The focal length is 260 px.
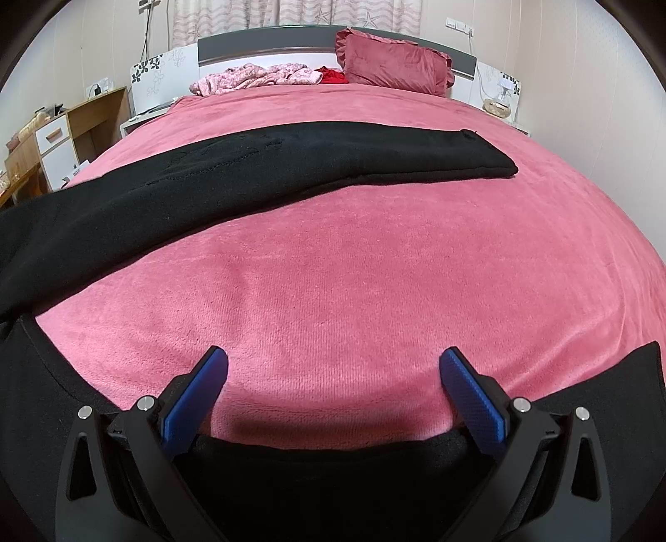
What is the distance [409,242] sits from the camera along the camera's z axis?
154mm

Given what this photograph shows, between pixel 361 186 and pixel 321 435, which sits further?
pixel 361 186

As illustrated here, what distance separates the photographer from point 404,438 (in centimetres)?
7.9

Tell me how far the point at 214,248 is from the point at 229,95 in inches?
36.95

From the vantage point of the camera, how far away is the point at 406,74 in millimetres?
1078

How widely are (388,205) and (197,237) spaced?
0.450 feet

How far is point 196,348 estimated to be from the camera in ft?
0.32

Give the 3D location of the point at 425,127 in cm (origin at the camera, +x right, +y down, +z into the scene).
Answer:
(17.3, -28.2, 39.4)

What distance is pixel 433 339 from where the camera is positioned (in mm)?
108

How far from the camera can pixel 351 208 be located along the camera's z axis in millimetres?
175

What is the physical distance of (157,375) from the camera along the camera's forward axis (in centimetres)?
8.6

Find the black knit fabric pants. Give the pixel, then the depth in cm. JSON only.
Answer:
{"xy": [291, 167], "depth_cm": 18.0}

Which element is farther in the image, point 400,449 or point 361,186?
point 361,186

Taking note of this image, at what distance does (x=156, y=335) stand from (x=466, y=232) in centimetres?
20.4

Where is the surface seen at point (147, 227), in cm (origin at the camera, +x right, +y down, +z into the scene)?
(-12.1, -3.3, 13.2)

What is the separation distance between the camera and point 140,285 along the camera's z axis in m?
0.12

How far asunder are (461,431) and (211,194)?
0.637 ft

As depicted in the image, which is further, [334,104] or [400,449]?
[334,104]

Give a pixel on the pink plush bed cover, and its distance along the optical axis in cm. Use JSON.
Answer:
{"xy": [354, 271], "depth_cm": 13.4}
